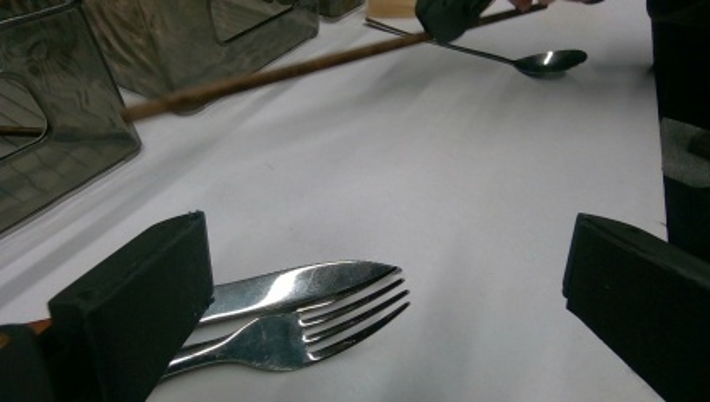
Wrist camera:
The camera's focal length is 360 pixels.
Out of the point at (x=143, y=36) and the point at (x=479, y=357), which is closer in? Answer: the point at (x=479, y=357)
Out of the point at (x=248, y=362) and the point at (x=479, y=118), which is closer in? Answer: the point at (x=248, y=362)
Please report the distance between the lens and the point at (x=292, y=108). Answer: 0.236 meters
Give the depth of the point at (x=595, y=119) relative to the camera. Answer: 0.253 meters
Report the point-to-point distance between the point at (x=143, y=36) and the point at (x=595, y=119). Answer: 0.289 meters
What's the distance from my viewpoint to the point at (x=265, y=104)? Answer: 0.235 meters
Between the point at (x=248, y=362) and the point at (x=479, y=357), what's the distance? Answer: 0.086 meters
